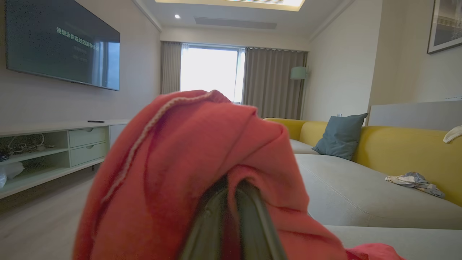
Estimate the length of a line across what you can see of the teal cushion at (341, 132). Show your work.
Actual size ≈ 31.9 cm
Edge pixels: (326, 127), (359, 138)
Size in pixels = √((359 − 326)² + (138 − 127)²) = 35 px
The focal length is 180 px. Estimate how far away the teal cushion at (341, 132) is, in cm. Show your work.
Depth = focal length × actual size / size in pixels = 180 × 31.9 / 35 = 164.1 cm
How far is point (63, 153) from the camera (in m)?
1.290
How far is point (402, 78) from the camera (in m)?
1.741
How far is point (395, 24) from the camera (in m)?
1.771
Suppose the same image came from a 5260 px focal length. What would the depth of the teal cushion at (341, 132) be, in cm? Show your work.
Depth = focal length × actual size / size in pixels = 5260 × 31.9 / 35 = 4794.1 cm
